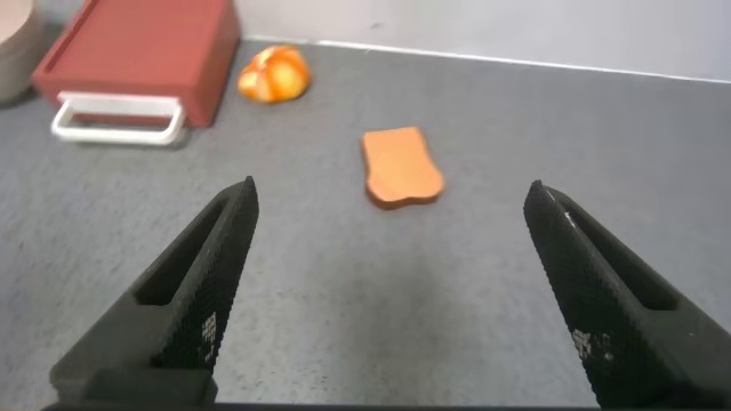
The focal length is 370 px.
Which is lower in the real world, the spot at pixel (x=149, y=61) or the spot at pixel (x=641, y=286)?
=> The spot at pixel (x=149, y=61)
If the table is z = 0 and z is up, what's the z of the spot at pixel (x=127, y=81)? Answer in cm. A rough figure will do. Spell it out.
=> Eight centimetres
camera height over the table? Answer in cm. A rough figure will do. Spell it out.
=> Thirty-nine centimetres
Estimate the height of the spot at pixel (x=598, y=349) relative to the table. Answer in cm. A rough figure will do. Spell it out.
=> Thirty-one centimetres
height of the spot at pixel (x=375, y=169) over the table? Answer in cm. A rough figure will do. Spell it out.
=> Two centimetres
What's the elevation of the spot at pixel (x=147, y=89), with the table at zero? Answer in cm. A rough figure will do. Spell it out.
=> Seven centimetres
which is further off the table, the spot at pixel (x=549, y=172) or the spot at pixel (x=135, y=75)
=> The spot at pixel (x=135, y=75)
